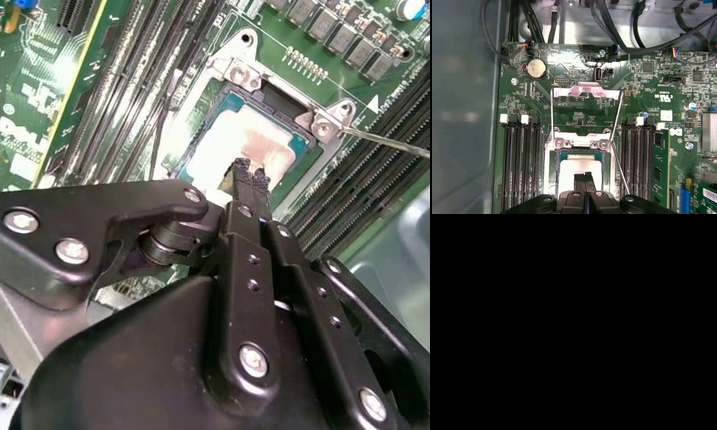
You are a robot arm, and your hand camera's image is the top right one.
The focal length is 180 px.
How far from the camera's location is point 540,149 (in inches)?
7.36

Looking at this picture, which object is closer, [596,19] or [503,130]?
[596,19]

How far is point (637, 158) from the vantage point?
7.41 inches

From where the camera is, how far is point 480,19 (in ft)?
0.49

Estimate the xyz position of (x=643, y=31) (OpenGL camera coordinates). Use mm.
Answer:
(84, 95, -213)

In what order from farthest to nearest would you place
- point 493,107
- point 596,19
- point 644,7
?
point 644,7 → point 493,107 → point 596,19

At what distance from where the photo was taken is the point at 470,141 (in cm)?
14.4

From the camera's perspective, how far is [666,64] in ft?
0.65

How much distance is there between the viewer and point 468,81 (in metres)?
0.14

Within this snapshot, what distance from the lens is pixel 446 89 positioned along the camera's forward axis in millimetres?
111

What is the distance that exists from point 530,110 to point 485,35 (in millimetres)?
82

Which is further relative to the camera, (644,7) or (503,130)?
(644,7)

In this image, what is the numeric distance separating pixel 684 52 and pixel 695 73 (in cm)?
2.7

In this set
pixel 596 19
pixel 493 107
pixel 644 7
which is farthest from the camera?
pixel 644 7

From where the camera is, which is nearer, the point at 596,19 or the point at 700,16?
the point at 596,19

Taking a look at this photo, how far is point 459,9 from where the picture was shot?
0.12 m

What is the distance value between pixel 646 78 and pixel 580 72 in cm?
7.4

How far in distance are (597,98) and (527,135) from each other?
0.08 m

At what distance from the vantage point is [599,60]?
19.6 centimetres

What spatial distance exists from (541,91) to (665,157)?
139 mm

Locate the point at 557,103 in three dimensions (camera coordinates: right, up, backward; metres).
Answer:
(-0.017, 0.006, -0.192)

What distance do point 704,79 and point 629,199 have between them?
0.572 feet

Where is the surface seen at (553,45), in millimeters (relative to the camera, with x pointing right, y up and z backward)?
(-22, 70, -195)
